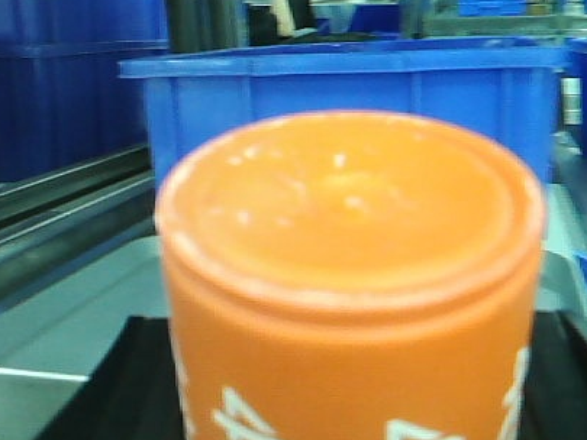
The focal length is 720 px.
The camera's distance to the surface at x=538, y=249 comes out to eight centimetres.
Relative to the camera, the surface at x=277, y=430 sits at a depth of eight centimetres.
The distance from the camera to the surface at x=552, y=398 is ten centimetres.
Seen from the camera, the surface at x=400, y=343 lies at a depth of seven centimetres.
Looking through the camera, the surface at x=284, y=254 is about seven centimetres away.
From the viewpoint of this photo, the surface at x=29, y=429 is thirty-nine centimetres away.
